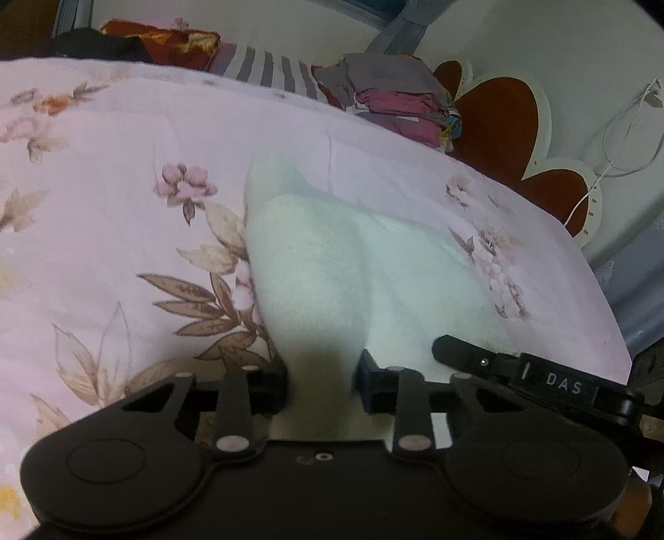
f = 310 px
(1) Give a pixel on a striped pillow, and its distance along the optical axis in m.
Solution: (265, 68), 1.159m
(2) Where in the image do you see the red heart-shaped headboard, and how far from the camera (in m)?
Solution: (511, 120), 1.061m
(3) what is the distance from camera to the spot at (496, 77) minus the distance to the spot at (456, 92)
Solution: about -0.251m
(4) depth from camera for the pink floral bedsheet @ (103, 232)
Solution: about 0.162m
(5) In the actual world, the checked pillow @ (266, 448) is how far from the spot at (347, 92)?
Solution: not visible
